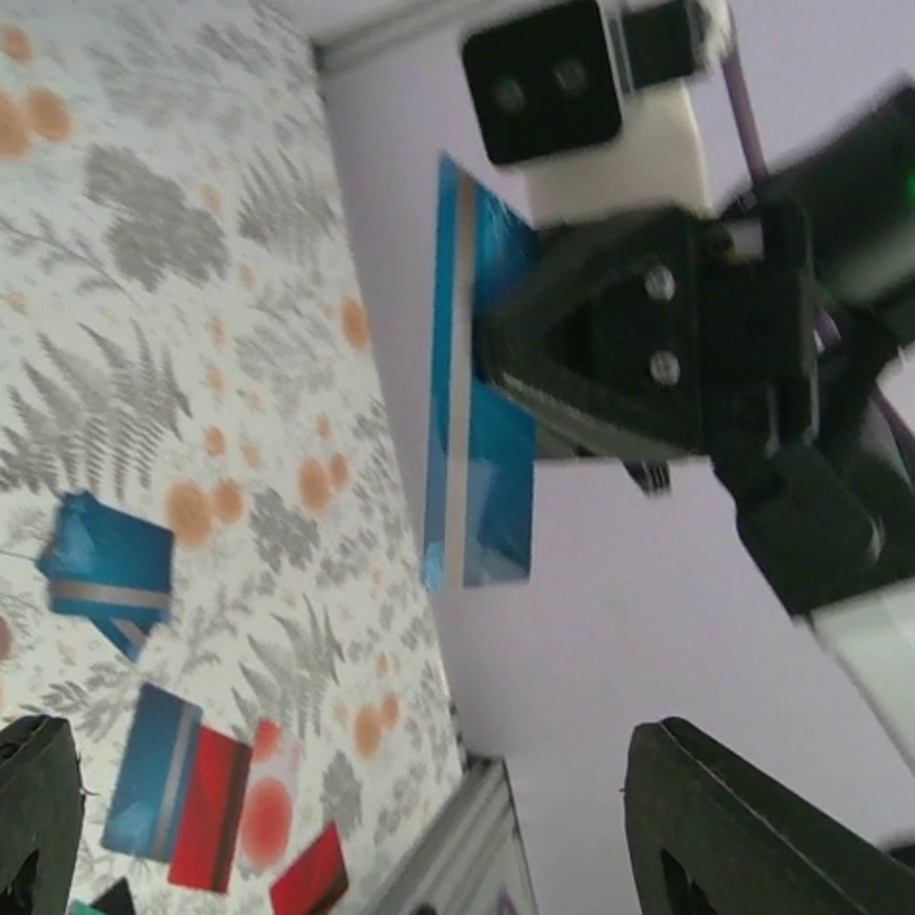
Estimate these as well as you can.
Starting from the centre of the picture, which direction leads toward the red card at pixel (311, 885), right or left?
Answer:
left
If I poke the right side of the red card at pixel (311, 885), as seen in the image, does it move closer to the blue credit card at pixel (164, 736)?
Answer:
yes
